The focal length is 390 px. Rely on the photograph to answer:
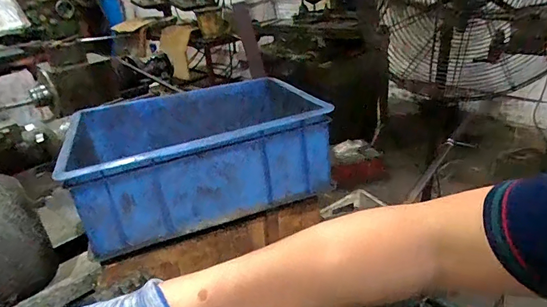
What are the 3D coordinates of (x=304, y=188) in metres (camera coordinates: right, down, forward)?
(0.050, 0.057, 0.631)

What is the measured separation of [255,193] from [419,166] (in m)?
2.08

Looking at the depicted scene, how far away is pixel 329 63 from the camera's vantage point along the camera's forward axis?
2.63 metres

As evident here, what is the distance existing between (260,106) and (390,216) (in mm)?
583

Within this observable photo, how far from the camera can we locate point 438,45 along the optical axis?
1888 millimetres

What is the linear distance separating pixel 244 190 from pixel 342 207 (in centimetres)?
34.2

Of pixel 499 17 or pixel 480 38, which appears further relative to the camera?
pixel 480 38

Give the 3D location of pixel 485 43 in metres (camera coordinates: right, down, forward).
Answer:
(1.026, -0.530, 1.902)

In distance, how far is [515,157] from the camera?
97.36 inches

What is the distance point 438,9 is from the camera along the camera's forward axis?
1361mm

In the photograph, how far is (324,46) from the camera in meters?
2.63

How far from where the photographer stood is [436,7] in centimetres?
136.5

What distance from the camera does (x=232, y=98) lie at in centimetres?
82.7

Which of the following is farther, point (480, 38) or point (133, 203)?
point (480, 38)

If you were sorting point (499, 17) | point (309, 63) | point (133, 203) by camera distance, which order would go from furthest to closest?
point (309, 63)
point (499, 17)
point (133, 203)

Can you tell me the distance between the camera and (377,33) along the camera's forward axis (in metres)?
2.32

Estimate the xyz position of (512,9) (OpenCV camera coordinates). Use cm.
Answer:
(81.3, -49.2, 134.2)

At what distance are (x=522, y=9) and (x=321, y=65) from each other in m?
1.39

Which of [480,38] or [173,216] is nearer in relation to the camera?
[173,216]

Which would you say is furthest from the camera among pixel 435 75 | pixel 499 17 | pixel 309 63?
pixel 309 63

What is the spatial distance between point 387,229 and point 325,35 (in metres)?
2.41

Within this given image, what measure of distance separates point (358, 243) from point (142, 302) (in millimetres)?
153

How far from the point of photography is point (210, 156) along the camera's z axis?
0.56m
